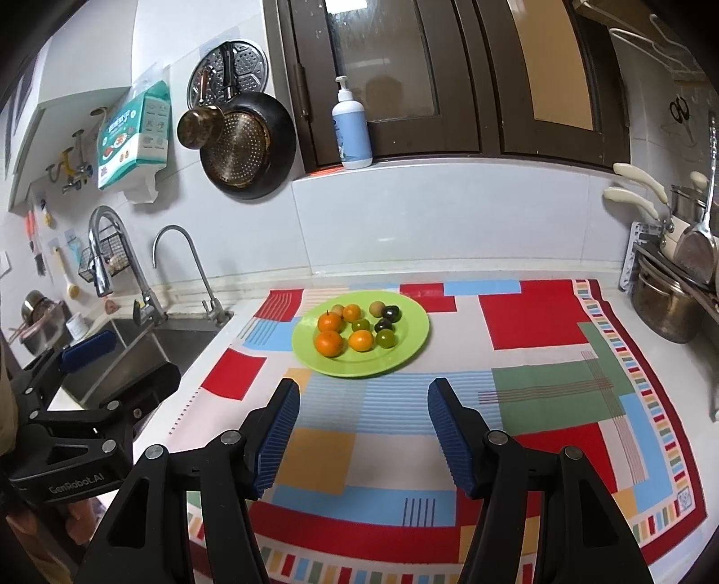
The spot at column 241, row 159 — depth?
424 millimetres
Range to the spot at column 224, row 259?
608 millimetres
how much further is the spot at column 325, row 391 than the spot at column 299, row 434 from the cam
55 millimetres
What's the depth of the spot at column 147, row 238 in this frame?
615 millimetres
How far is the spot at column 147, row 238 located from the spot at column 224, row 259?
312 millimetres
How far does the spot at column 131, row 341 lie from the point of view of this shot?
586 millimetres
